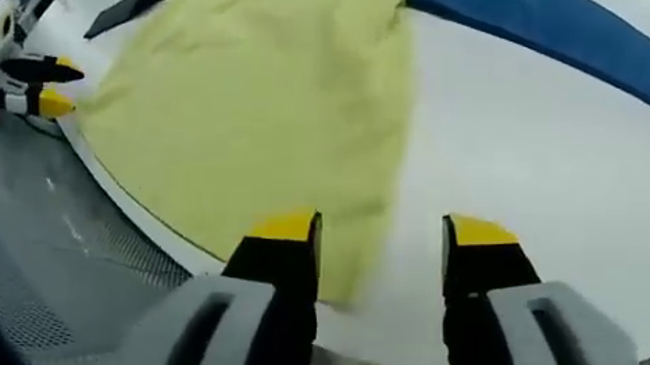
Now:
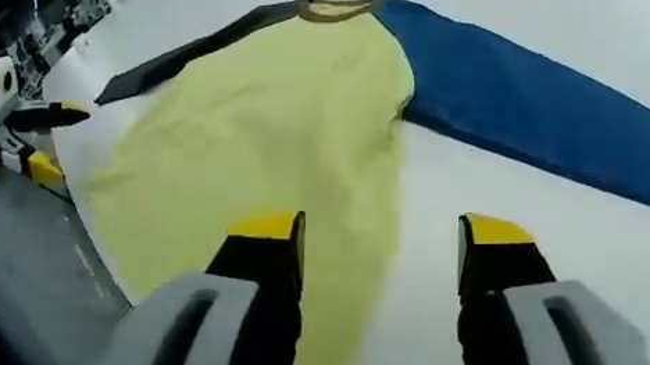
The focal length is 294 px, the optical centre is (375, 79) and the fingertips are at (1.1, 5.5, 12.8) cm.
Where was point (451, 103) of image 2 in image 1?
out of view
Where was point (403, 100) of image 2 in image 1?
out of view
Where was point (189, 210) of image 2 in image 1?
[196, 107]
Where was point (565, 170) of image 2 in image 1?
[560, 54]
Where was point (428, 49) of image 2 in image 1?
out of view
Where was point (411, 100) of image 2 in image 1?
out of view
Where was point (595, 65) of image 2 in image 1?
out of view
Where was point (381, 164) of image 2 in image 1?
[389, 42]
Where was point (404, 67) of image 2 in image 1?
out of view
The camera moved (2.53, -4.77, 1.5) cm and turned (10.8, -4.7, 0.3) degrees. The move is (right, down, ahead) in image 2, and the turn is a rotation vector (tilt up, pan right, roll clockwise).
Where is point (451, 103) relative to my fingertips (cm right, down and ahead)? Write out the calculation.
Same point in image 1: out of view, so can't triangulate
Depth: about 23.4 cm
Right of the camera: about 6.2 cm
Down from the camera: about 2.0 cm
From the fingertips = (right, down, depth) - fingertips = (6.2, 2.0, 23.4) - (1.1, 5.5, 12.8) = (5.1, -3.5, 10.6) cm
Between the fingers? no
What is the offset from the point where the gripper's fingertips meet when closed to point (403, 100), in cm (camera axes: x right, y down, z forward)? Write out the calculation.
Same point in image 1: out of view, so can't triangulate
Depth: about 24.0 cm
Right of the camera = (x - centre x) * depth / focal length = (403 - 375) * 24.0 / 294 = 2.3 cm
Down from the camera = (y - centre y) * depth / focal length = (100 - 79) * 24.0 / 294 = 1.7 cm
From the fingertips = (right, down, depth) - fingertips = (2.3, 1.7, 24.0) - (1.1, 5.5, 12.8) = (1.2, -3.8, 11.2) cm
Between the fingers? no
